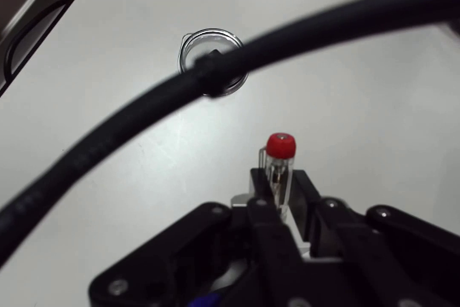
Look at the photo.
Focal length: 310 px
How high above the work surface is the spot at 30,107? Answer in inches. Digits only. 0.0
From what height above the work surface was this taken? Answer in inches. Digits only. 13.3
